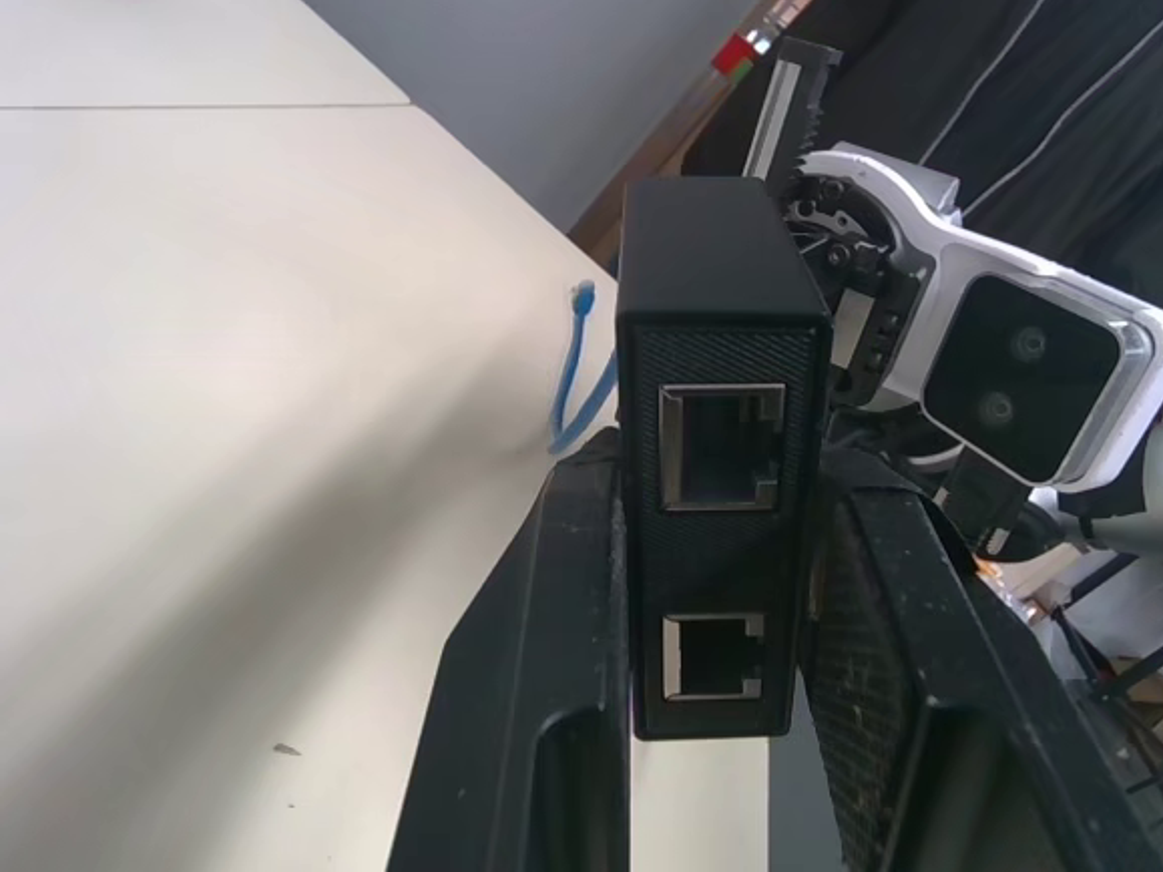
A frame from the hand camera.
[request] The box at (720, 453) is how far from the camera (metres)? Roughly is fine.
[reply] roughly 0.08 metres
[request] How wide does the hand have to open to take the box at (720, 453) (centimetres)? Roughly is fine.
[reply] roughly 2 centimetres
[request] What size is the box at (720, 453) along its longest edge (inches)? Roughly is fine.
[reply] roughly 3 inches
